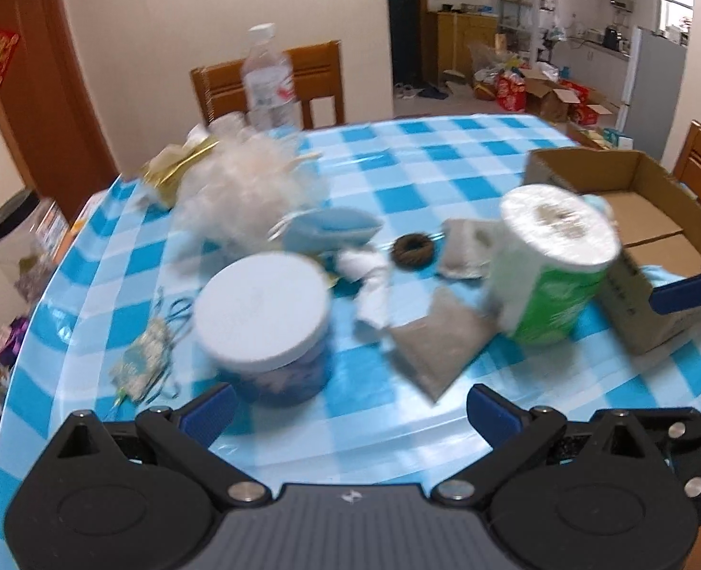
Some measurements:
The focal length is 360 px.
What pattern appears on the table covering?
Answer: The table covering has a blue and white checked pattern.
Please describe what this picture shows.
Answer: The picture shows a robotic gripper positioned before a covered dining table scattered with containers, packets and crumpled plastic, with a cluttered kitchen area in the background.
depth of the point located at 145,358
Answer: It's 27.1 centimeters away.
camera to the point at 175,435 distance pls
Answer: Estimated at 7.9 centimeters.
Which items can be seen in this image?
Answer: A lidded jar, a green and white roll-shaped container, a clear bottle, crumpled plastic, small packets, a cardboard box, chairs and a gripper are in view.
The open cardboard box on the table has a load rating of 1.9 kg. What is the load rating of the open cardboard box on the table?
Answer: 1.9 kg
